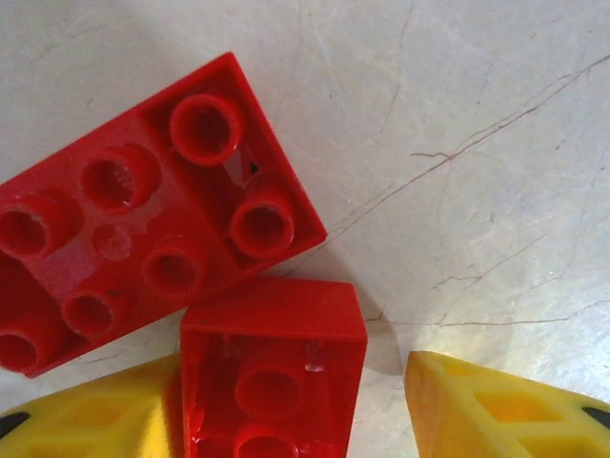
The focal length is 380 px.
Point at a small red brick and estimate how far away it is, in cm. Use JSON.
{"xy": [272, 373], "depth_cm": 6.9}
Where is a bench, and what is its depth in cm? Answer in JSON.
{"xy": [457, 143], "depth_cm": 7.4}
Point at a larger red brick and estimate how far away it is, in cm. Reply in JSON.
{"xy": [153, 211], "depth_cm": 5.7}
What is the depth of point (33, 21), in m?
0.066
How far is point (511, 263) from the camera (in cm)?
8.3
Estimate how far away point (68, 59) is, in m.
0.068
